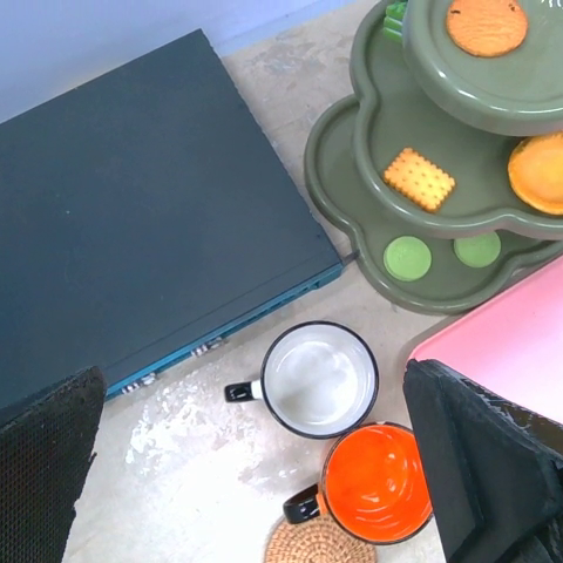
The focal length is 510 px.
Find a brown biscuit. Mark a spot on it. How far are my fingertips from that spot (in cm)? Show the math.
Where the fingertips would meet: at (262, 372), depth ~ 14.8 cm
Brown biscuit: at (487, 22), depth ~ 27.1 cm
Ahead = object depth - fingertip depth = 27.1 - 14.8 = 12.3 cm
Right of the fingertips ~ 11.5 cm
Down from the fingertips ~ -16.8 cm
Distance = sqrt(ahead**2 + right**2 + down**2) = sqrt(12.3**2 + 11.5**2 + (-16.8)**2) = 23.8 cm
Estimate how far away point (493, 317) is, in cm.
48.4
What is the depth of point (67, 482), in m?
0.120
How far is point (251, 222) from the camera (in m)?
0.465
